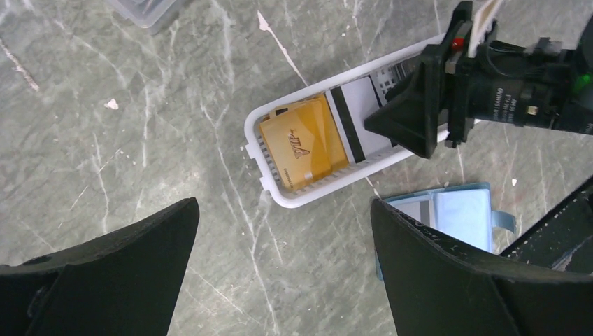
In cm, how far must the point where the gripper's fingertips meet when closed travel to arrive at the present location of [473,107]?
18.6

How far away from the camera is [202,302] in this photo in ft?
1.111

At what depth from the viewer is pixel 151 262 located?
3.97 inches

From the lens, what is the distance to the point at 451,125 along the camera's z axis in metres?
0.257

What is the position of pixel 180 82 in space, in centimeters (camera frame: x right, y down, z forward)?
(-12.1, -9.1, 31.5)

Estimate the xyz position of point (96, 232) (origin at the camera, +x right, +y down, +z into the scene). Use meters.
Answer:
(-0.207, 0.065, 0.311)

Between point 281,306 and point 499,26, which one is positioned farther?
point 499,26

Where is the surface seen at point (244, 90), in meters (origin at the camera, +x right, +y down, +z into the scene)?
(-0.056, -0.086, 0.329)

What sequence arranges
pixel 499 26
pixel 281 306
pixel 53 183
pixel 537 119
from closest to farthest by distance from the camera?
1. pixel 537 119
2. pixel 53 183
3. pixel 281 306
4. pixel 499 26

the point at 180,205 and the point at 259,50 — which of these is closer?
the point at 180,205

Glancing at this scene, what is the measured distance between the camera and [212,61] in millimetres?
319

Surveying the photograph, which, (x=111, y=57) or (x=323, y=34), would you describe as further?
(x=323, y=34)

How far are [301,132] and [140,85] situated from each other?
6.76 inches

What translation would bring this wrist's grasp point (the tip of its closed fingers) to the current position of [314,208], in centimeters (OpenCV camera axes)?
(2.8, 2.8, 20.7)

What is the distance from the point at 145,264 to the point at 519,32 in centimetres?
49.9

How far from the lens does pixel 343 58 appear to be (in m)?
0.348

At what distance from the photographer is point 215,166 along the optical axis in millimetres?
329

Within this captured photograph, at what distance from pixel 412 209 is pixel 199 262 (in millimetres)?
257

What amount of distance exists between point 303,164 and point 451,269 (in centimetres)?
25.5

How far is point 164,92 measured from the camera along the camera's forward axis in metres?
0.312

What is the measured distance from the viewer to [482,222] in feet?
1.216

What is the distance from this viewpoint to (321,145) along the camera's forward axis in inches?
12.65

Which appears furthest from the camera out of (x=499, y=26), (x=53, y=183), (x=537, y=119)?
(x=499, y=26)

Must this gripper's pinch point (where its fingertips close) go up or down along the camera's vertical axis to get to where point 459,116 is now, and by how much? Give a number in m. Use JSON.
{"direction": "up", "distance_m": 0.061}

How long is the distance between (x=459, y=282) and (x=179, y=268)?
0.103m

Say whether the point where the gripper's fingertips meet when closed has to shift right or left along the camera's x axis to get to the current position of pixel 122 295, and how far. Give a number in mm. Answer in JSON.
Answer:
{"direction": "left", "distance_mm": 43}

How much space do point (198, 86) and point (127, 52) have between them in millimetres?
75
